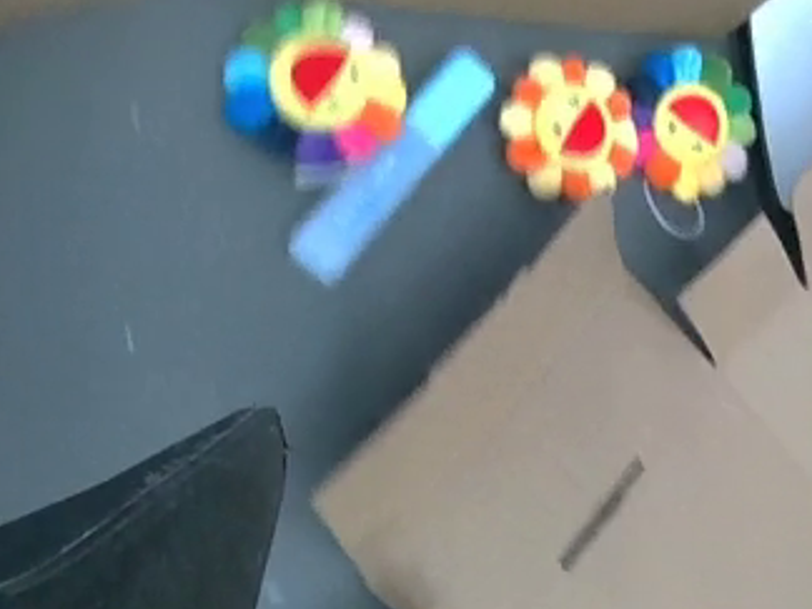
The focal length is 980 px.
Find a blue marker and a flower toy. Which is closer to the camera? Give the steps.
Blue marker: pixel (337, 231), depth: about 38.3 cm
Flower toy: pixel (567, 124), depth: about 43.6 cm
Compare the depths: 38.3 < 43.6
Closer: blue marker
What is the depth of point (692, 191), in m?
0.478
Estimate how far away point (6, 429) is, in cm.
32.9
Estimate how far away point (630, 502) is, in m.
0.439
